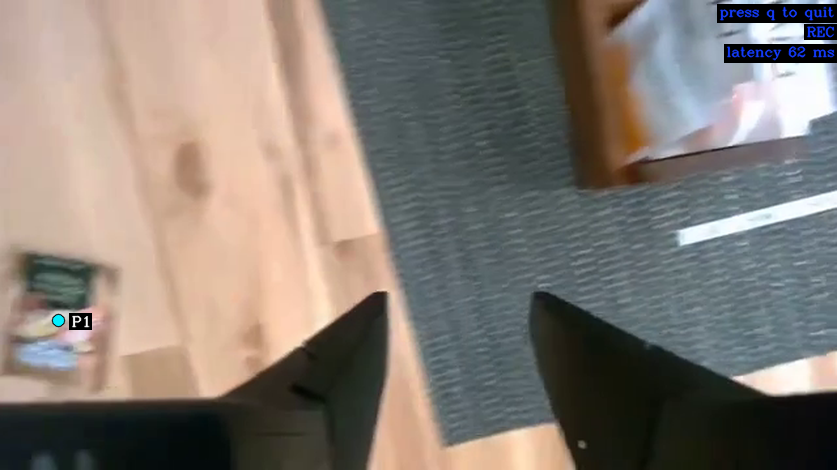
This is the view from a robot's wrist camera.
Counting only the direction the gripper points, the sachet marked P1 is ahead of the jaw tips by 11.7 centimetres.
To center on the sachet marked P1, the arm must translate left.
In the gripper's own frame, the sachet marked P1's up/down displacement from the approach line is 7.8 centimetres down.
